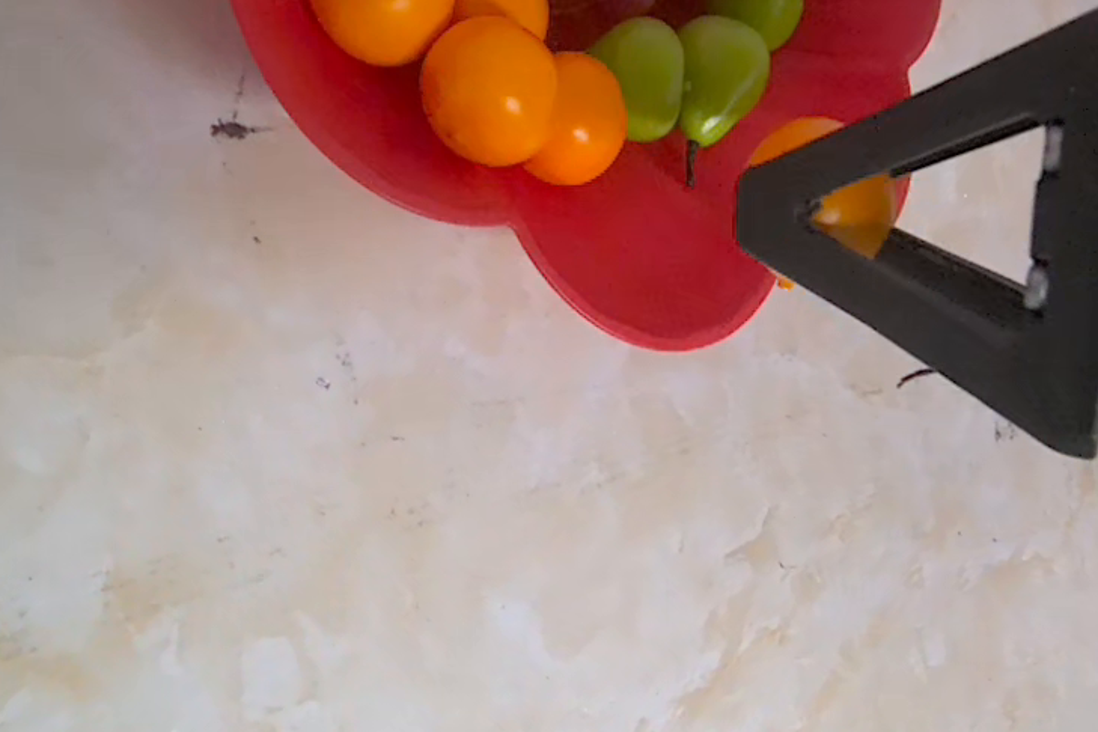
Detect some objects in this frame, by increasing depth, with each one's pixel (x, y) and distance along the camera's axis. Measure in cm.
green fruit: [648, 59], 28.0 cm
green fruit: [726, 62], 29.7 cm

